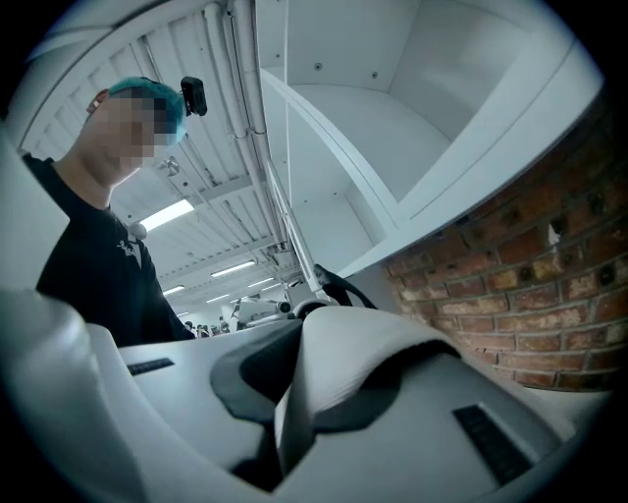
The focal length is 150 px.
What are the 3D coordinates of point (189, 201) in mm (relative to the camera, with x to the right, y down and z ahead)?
(-1316, -511, 1309)

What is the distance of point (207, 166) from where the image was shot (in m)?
1.407

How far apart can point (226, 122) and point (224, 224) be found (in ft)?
5.947

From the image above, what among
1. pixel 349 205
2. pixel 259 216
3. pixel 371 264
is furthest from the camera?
pixel 259 216

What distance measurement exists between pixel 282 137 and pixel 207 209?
2085mm

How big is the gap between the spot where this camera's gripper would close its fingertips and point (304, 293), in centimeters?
278.6

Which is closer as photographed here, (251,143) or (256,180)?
(251,143)

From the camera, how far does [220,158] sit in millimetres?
1401

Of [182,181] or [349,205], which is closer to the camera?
[349,205]

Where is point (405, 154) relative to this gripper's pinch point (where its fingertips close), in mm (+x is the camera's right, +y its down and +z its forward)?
(95, -141, 5)

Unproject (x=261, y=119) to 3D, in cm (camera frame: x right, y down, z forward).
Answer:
(-38.0, -98.7, 88.9)

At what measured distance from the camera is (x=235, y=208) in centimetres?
227.2

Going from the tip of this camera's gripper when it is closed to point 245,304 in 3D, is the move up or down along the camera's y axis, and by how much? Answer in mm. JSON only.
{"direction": "down", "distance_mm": 32}

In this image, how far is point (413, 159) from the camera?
109mm

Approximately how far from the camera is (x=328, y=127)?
140 mm

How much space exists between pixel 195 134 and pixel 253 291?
3.915m

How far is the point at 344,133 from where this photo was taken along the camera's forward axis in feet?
0.404

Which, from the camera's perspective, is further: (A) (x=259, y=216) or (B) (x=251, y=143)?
(A) (x=259, y=216)

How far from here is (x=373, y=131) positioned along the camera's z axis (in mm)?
123

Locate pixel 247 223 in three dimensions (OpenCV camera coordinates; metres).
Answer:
(-1.265, -0.508, 2.800)

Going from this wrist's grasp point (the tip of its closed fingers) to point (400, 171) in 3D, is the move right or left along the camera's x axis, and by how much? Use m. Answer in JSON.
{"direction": "right", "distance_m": 0.081}

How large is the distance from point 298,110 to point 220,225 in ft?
9.292

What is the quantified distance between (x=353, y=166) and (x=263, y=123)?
4.176ft

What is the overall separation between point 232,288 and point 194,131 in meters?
4.026

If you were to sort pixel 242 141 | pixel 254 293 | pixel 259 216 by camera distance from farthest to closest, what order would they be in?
pixel 254 293 > pixel 259 216 > pixel 242 141

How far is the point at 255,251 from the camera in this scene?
3700mm

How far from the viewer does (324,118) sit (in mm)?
138
